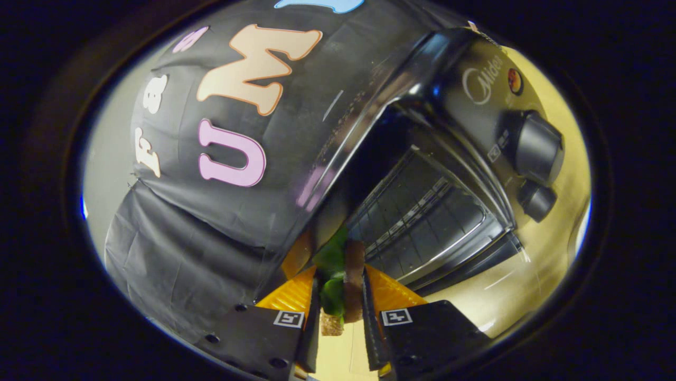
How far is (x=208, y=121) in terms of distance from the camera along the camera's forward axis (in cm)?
40.0

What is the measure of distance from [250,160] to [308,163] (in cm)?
22.3

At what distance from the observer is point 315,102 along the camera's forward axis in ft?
1.433

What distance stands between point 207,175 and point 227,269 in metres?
0.470

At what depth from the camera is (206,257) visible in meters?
0.554

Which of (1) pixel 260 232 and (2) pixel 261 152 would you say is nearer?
(2) pixel 261 152

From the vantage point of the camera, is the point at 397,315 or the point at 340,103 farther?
the point at 340,103

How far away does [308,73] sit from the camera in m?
0.359

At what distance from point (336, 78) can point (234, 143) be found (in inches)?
16.37

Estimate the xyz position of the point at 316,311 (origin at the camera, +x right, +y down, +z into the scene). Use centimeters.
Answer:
(-1.4, 7.1, 7.4)

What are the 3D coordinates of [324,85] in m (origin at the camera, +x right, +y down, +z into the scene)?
(-0.052, -0.366, 0.397)

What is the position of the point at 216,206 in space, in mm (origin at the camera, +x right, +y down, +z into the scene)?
(-585, 49, 652)

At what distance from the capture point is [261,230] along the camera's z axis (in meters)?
0.774

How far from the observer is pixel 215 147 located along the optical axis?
48.8 centimetres

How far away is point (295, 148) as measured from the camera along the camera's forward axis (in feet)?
1.814

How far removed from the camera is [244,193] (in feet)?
2.157

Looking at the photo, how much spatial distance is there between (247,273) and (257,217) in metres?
0.304

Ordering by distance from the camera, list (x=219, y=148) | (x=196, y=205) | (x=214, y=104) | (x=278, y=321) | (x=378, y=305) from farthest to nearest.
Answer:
(x=196, y=205) > (x=219, y=148) > (x=214, y=104) > (x=378, y=305) > (x=278, y=321)

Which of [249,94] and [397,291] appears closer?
[397,291]

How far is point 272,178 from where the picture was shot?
634 mm

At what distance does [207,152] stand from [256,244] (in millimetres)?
566

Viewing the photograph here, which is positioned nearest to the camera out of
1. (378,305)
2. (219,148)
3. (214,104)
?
(378,305)

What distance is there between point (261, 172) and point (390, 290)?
2.109 ft
